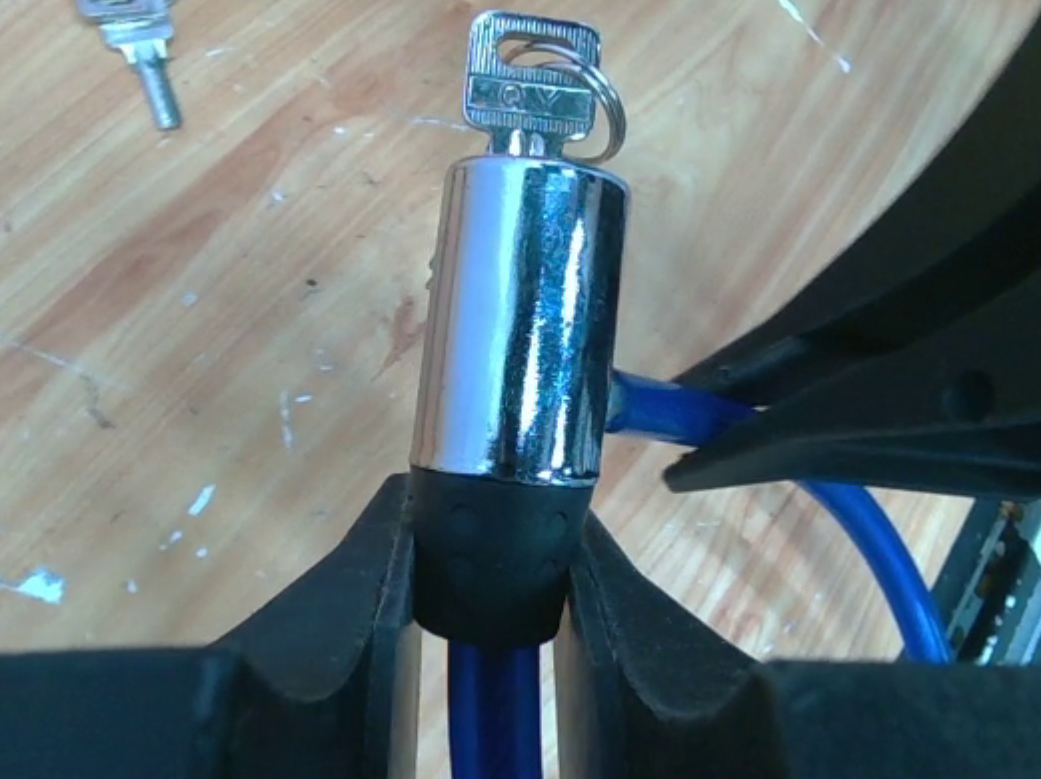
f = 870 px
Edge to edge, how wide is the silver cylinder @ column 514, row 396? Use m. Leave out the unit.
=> 0.023
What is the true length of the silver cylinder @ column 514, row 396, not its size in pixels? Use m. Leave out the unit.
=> 0.039
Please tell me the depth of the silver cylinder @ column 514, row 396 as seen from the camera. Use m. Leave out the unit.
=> 0.103
